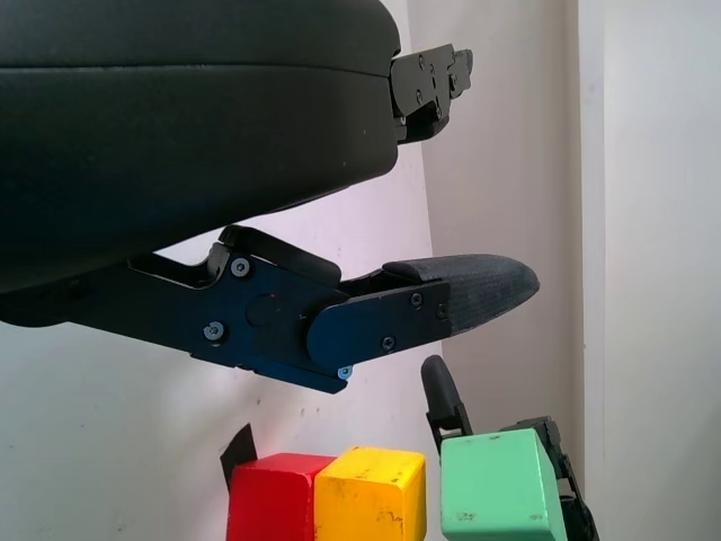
Prompt: Depth reading at point (684, 118)?
A: 41.3 cm B: 149.8 cm C: 285.3 cm D: 78.7 cm
Response: A

Prompt: Which one's nearer, point (320, 411) or point (542, 191)?
A: point (542, 191) B: point (320, 411)
Response: B

Prompt: How far is point (598, 318) from where the picture was taken?
A: 88.8 cm B: 43.5 cm
Response: B

Prompt: How far away does point (381, 419) sit from the point where this was shot?
A: 35.0 cm B: 68.2 cm
Response: A

Prompt: Tell me the distance from the viewpoint to point (17, 491).
A: 25.6 cm B: 12.0 cm C: 5.7 cm D: 2.7 cm
Response: B

Prompt: distance from camera to point (590, 316)?
A: 10.6 cm B: 27.1 cm C: 16.9 cm D: 43.5 cm
Response: D

Prompt: how far away is point (590, 316) from point (598, 318)
Measure in cm.
Response: 0.8 cm

Prompt: Straight-line distance, point (684, 118) to point (381, 419)?
A: 39.5 cm B: 25.0 cm
Response: A

